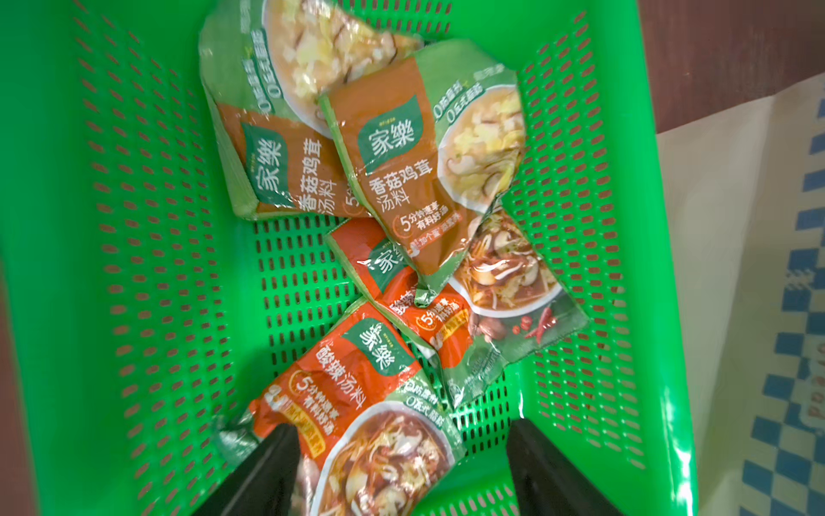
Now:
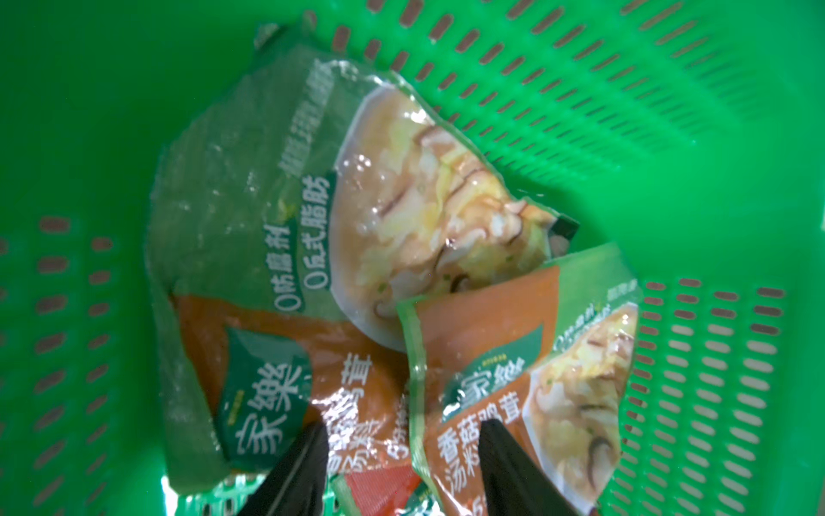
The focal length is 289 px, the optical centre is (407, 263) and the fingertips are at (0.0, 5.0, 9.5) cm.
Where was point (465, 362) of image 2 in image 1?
[364, 122]
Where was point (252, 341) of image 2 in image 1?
[253, 127]
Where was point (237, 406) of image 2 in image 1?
[253, 161]
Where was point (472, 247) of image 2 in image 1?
[365, 69]
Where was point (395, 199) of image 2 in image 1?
[298, 38]
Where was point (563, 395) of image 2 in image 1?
[473, 163]
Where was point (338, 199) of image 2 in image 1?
[269, 41]
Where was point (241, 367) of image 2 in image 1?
[250, 140]
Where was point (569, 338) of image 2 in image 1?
[448, 108]
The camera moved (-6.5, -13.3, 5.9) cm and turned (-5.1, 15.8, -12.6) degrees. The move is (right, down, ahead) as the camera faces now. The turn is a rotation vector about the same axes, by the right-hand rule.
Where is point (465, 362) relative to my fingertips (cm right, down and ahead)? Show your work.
In image 1: (364, 122)
Lens distortion: small, but non-square pixels can throw off triangulation
Estimated depth ≈ 9.2 cm
Right of the camera ≈ 1.9 cm
Down from the camera ≈ 3.0 cm
Offset = (right, down, depth) − fingertips = (1.9, 3.0, 9.2) − (0.0, 5.0, 9.5) = (1.9, -2.0, -0.3) cm
Would the fingertips close on that exact spot? no
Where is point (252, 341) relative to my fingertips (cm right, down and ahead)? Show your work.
In image 1: (253, 127)
Lens distortion: small, but non-square pixels can throw off triangulation
Estimated depth ≈ 7.7 cm
Right of the camera ≈ -4.1 cm
Down from the camera ≈ 1.9 cm
Offset = (right, down, depth) − fingertips = (-4.1, 1.9, 7.7) − (0.0, 5.0, 9.5) = (-4.1, -3.1, -1.8) cm
Would the fingertips close on that exact spot? no
